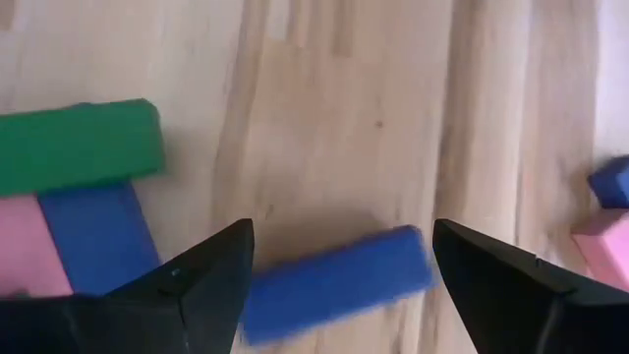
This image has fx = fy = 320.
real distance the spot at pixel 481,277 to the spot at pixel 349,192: 6.8 centimeters
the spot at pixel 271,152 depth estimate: 13.5 centimeters
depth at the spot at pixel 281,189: 13.5 centimeters
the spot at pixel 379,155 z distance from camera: 14.4 centimeters
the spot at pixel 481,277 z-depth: 8.1 centimeters
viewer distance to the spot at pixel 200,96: 13.2 centimeters
